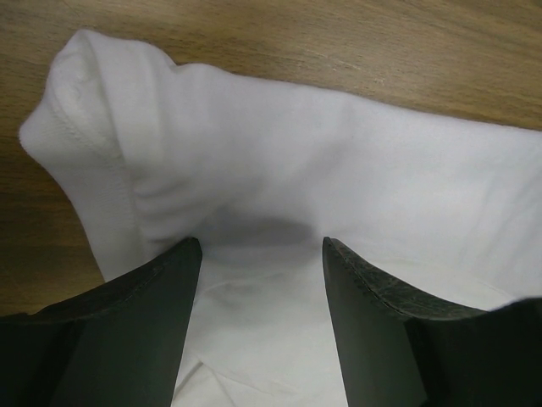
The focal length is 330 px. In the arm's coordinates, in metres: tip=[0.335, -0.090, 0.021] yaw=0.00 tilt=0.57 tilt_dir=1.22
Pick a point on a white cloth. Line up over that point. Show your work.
White cloth: pixel (164, 152)
Going straight down, the gripper lands at: (258, 238)
Error right in the image ≈ -0.036 m
Error up in the image ≈ 0.043 m
Image right, in the arm's axes = (cos(yaw), sin(yaw)) = (cos(0.00), sin(0.00)) = (1.000, 0.000)
Image up, in the arm's axes = (-sin(yaw), cos(yaw)) = (0.000, 1.000)
Move = error right × image right + error up × image up = -0.036 × (1.000, 0.000) + 0.043 × (0.000, 1.000) = (-0.036, 0.043) m
Goal = tip + move = (0.335, -0.090) + (-0.036, 0.043) = (0.299, -0.047) m
Distance to move = √((-0.036)² + 0.043²) = 0.056 m
Already lined up (within 0.02 m)? 0.056 ≥ 0.02, so no
